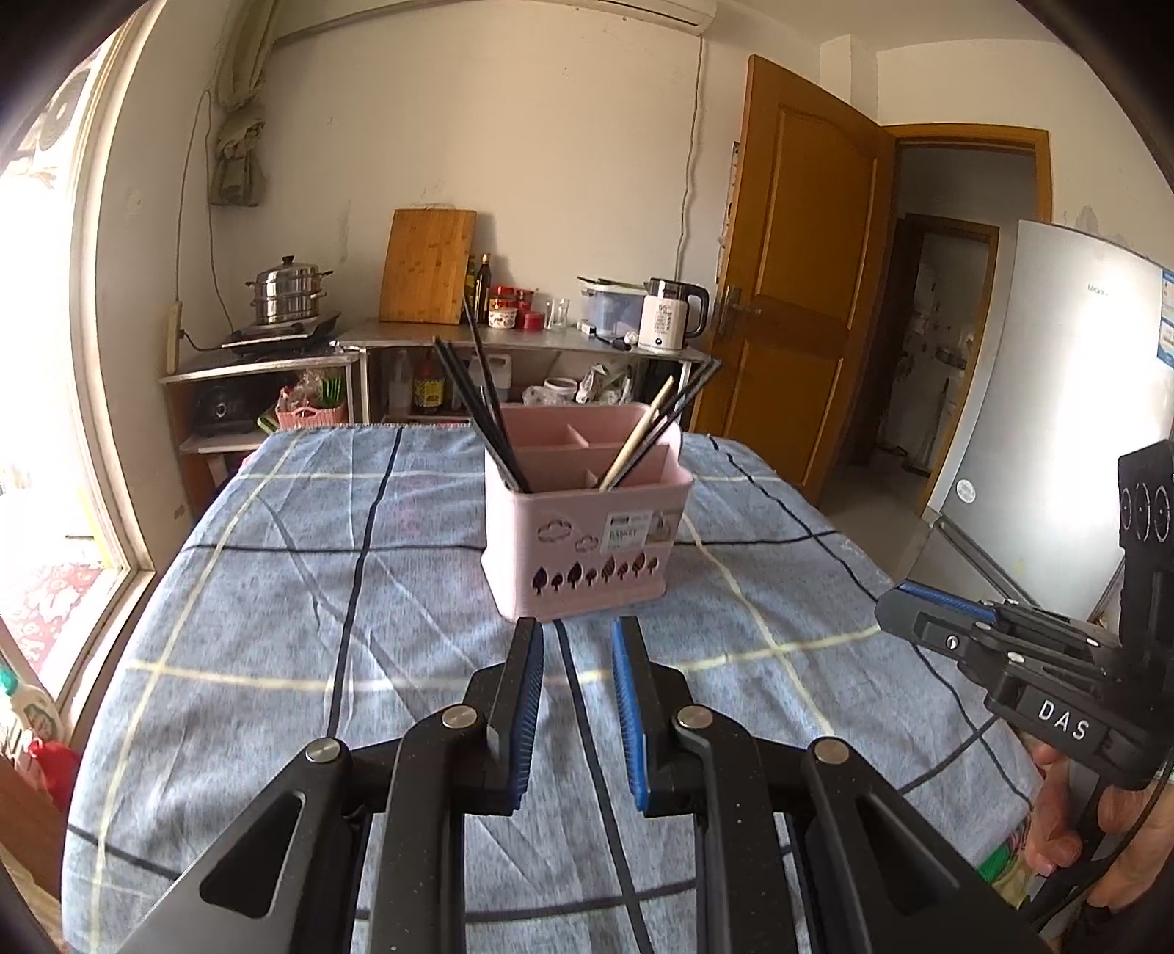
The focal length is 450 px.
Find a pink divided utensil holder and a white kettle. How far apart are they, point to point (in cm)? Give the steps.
Pink divided utensil holder: pixel (569, 548), depth ≈ 32.4 cm
White kettle: pixel (666, 329), depth ≈ 129.4 cm
Gap across the image ≈ 65.1 cm
Depth gap = 129.4 − 32.4 = 97.0 cm
Straight-line distance = √(gap across the image² + depth gap²) = √(65.1² + 97.0²) = 116.8 cm
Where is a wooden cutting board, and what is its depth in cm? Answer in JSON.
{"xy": [430, 243], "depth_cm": 133.3}
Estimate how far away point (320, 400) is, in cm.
117.3
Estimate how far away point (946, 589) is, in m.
0.790
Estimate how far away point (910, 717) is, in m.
0.269
